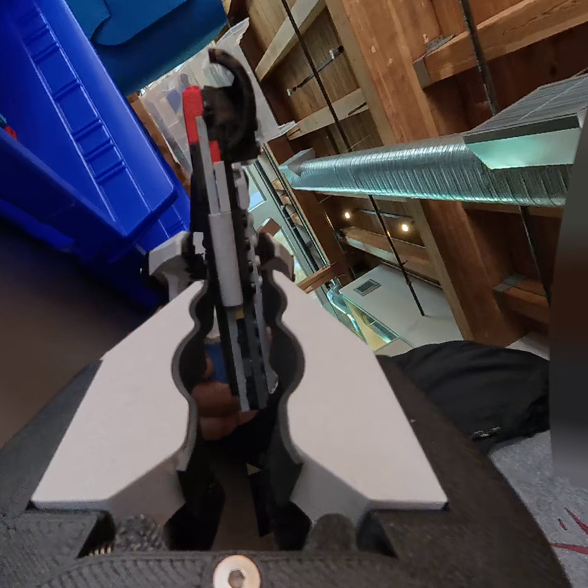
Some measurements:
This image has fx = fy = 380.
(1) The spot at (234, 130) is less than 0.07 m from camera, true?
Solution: Nope.
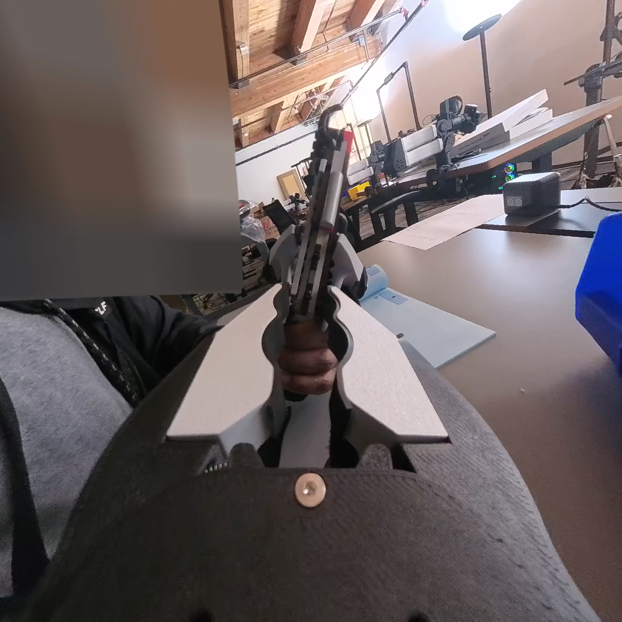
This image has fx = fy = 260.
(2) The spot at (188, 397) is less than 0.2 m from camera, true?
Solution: Yep.
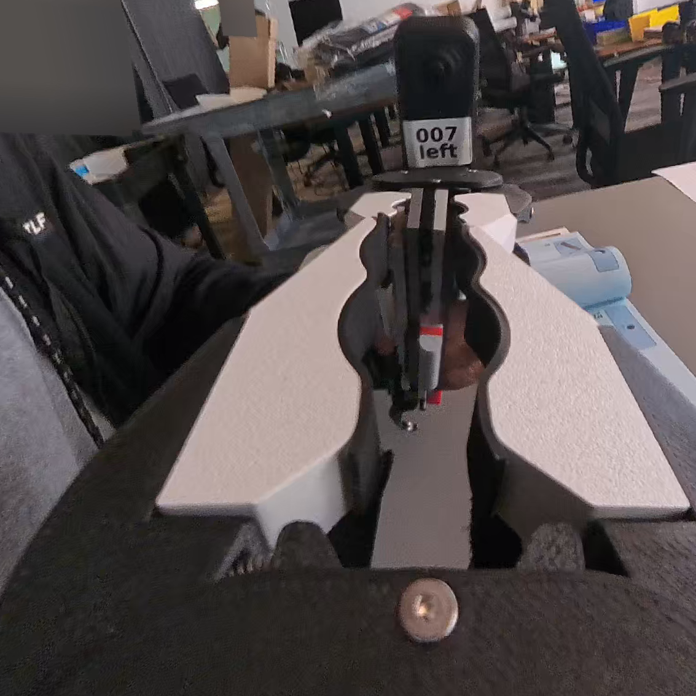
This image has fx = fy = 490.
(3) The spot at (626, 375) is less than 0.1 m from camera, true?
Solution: Yep.
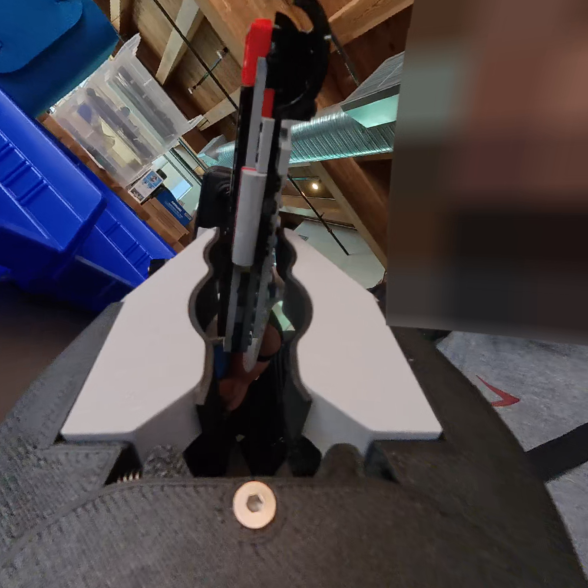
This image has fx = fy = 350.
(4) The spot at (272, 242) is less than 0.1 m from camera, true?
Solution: Nope.
